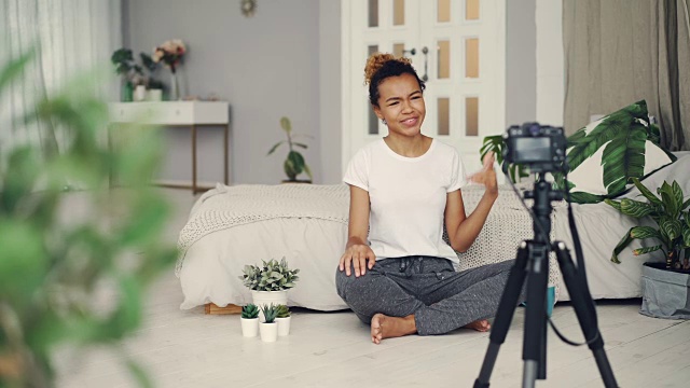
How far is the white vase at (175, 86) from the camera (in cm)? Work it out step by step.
Opposite edges: (174, 73), (176, 100)
Real size ≈ 25.5 cm
Size in the image = sqrt((176 - 174)^2 + (100 - 73)^2) = 27 px
Focal length ≈ 900 px
Distance from the camera = focal length * real size / size in the image = 900 * 25.5 / 27 = 850.0 cm
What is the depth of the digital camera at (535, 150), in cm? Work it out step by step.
Opposite edges: (506, 146), (566, 146)
Real size ≈ 11.0 cm
Size in the image = 566 - 506 = 60 px
Distance from the camera = focal length * real size / size in the image = 900 * 11.0 / 60 = 165.0 cm
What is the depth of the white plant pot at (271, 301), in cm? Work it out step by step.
Opposite edges: (252, 302), (287, 302)
Real size ≈ 11.7 cm
Size in the image = 287 - 252 = 35 px
Distance from the camera = focal length * real size / size in the image = 900 * 11.7 / 35 = 300.9 cm
